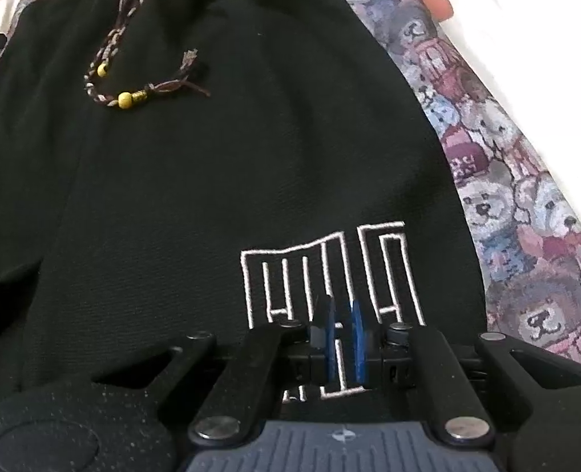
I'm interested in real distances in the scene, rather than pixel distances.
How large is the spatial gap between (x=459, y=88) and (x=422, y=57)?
31 mm

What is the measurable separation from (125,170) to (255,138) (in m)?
0.088

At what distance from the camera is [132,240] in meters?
0.236

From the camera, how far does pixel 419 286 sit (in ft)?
0.615

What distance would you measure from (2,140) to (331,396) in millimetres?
346

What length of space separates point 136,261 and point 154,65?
15.2 cm

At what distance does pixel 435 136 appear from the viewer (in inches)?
8.49

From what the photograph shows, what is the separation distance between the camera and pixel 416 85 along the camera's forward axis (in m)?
0.230

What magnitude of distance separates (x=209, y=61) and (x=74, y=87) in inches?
5.04

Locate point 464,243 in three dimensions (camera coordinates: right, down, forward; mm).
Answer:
(82, 4, 190)

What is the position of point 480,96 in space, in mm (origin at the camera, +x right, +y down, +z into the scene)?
(107, -80, 215)

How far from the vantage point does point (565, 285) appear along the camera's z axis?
157 mm

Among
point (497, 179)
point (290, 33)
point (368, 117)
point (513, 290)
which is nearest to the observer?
point (513, 290)

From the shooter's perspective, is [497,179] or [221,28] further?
[221,28]

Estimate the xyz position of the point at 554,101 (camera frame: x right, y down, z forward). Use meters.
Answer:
(0.154, -0.078, 0.205)

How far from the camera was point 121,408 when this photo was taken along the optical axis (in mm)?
62

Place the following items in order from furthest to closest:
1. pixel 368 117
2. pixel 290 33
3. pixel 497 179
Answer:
pixel 290 33 > pixel 368 117 > pixel 497 179

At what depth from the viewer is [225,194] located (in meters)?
0.234

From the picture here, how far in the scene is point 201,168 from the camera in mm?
245

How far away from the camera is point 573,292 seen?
0.154 m

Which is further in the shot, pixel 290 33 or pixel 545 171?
pixel 290 33
